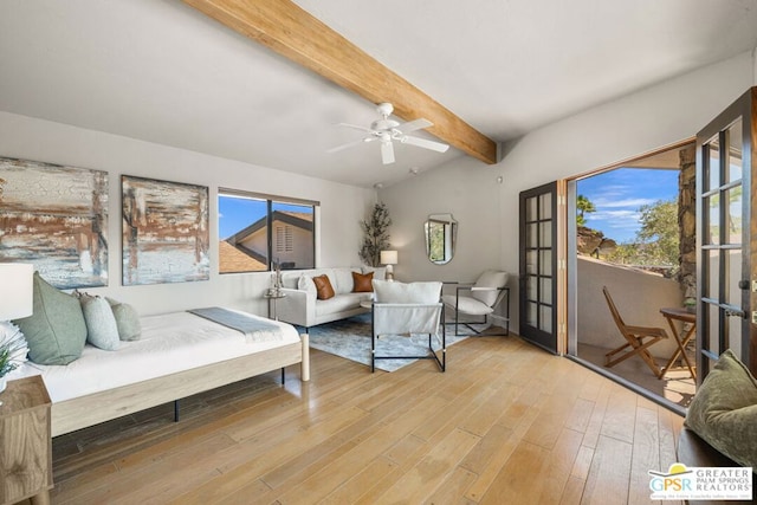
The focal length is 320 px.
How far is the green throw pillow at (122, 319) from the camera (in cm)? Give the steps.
Opposite edges: (116, 300), (130, 341)
True span ≈ 33.3 cm
Span in the image = sqrt((130 - 116)^2 + (341 - 300)^2) = 43 px
Depth = focal length * true span / span in the image = 320 * 33.3 / 43 = 247.8 cm
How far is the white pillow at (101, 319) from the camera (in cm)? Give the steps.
Opposite edges: (97, 295), (105, 350)
True span ≈ 38.0 cm
Span in the image = sqrt((105 - 97)^2 + (350 - 295)^2) = 56 px
Depth = focal length * true span / span in the image = 320 * 38.0 / 56 = 217.1 cm
